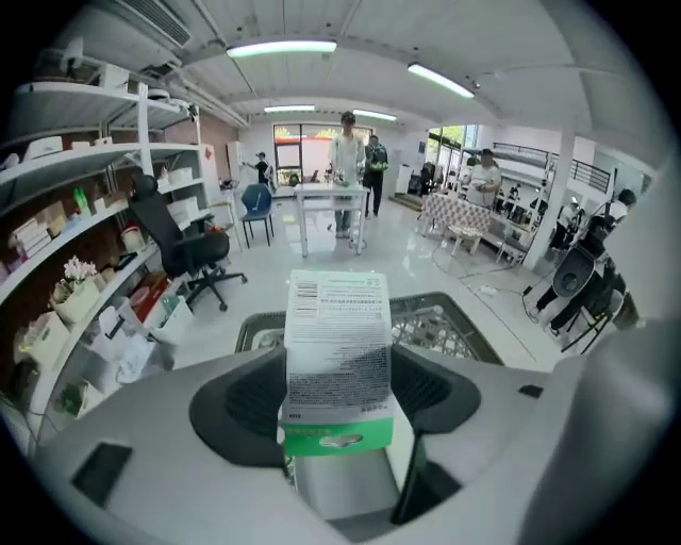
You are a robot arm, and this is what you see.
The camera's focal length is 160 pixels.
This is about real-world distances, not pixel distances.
spatial distance point (432, 232) to point (304, 178): 5.19 m
spatial distance point (223, 150) to point (255, 200): 3.21 m
spatial distance point (348, 154) to point (485, 243): 3.38 m
point (348, 154)-point (255, 200) closer to camera: Point (348, 154)
